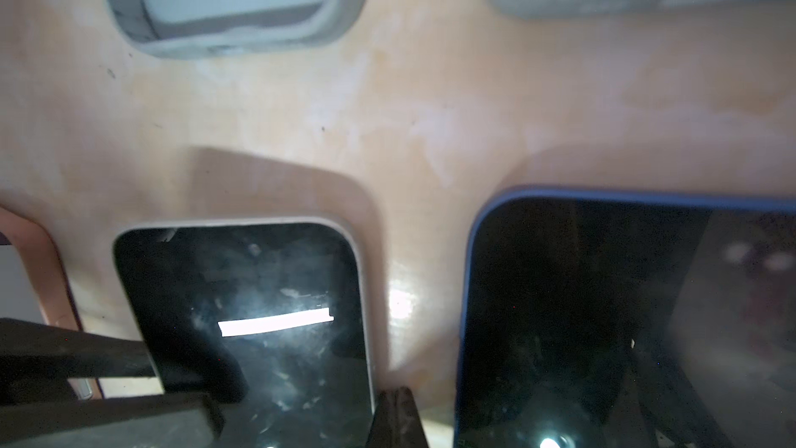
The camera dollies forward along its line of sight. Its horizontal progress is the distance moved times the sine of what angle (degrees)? 25
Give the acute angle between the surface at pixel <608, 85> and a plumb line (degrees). 90
